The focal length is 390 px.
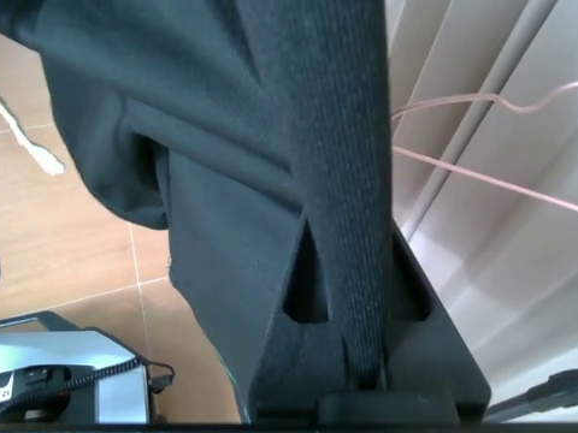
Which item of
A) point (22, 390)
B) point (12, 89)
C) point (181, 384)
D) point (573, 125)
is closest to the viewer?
point (573, 125)

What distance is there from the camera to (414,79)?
0.895 m

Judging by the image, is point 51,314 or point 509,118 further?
point 51,314

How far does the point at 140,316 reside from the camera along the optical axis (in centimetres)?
118.7

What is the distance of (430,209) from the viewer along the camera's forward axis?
1006mm

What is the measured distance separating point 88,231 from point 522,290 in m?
1.290

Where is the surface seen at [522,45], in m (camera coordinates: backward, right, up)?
(-0.608, 0.384, 0.283)

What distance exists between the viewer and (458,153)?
83.5 cm

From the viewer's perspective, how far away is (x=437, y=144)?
897 mm

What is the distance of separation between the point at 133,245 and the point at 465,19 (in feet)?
3.766

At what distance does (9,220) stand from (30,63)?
83.5 cm

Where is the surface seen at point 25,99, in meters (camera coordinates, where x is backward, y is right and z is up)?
(-1.642, -1.074, 0.482)

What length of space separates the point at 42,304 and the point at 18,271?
0.149m

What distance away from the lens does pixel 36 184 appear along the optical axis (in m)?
1.420

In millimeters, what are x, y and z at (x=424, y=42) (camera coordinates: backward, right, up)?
(-830, 299, 384)

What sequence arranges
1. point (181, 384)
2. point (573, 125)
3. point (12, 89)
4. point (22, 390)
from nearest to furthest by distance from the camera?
point (573, 125)
point (22, 390)
point (181, 384)
point (12, 89)

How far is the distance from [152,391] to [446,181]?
0.829 metres

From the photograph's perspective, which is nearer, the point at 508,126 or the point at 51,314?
the point at 508,126

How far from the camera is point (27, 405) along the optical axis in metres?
0.835

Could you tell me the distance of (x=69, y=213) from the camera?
1368 millimetres

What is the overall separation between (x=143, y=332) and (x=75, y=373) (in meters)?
0.300

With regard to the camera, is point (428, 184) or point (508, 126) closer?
point (508, 126)

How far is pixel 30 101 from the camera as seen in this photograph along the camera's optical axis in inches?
64.43
